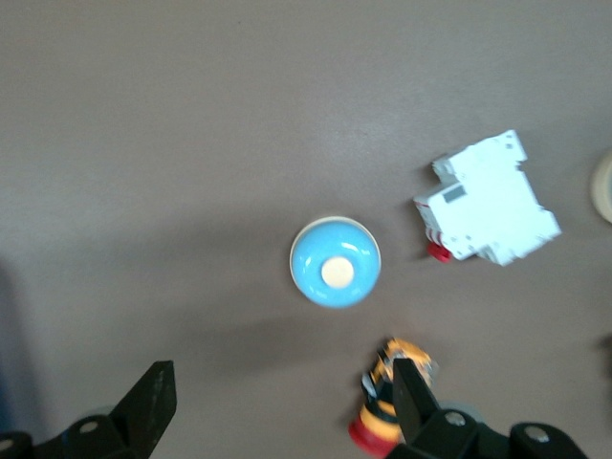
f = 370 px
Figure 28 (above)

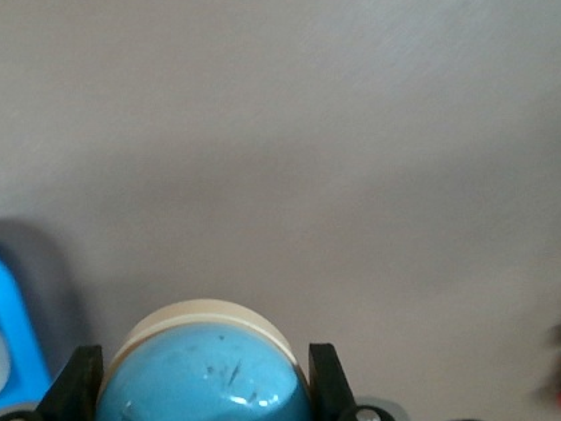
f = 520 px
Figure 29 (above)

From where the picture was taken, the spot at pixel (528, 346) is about 0.299 m away.
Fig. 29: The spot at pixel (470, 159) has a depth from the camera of 0.277 m.
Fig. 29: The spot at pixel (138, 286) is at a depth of 0.288 m.
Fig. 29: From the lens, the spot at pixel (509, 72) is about 0.269 m away.
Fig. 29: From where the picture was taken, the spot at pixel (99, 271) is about 0.286 m away.
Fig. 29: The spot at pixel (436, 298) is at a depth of 0.293 m.
